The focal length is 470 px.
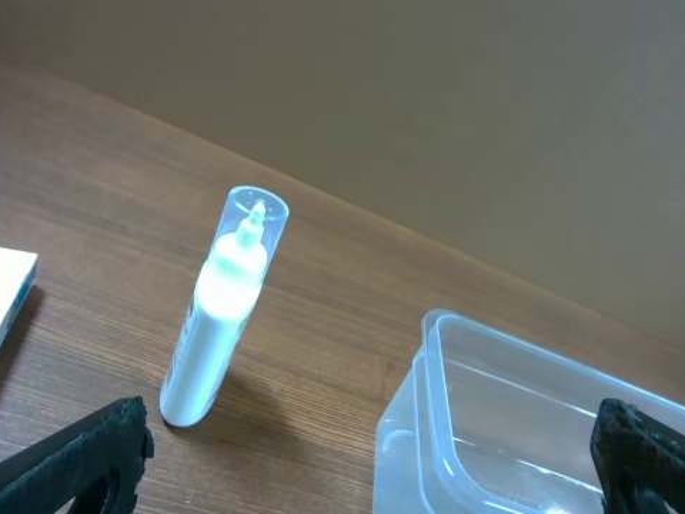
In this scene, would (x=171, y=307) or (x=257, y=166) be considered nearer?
(x=171, y=307)

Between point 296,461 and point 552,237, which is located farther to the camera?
point 552,237

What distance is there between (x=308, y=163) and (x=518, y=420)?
40.1cm

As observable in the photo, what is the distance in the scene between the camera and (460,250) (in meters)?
0.63

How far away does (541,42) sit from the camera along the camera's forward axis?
0.49 m

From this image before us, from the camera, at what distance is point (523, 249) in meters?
0.62

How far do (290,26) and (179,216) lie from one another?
0.25 metres

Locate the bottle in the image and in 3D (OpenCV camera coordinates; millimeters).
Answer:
(224, 309), at (-54, 24, 220)

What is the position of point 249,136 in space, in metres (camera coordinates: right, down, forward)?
(-0.115, -0.149, 0.583)

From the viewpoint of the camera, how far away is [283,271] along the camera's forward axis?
429 millimetres

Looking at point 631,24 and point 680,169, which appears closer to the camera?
point 631,24

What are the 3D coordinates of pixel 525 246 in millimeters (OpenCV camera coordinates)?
(250, -15, 616)

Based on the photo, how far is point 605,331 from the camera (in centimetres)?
61.2

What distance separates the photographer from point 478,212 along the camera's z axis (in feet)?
1.97

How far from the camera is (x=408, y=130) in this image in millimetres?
555

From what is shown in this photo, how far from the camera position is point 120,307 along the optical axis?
32.0cm

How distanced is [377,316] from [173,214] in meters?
0.21

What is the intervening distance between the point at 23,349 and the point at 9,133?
0.26 metres
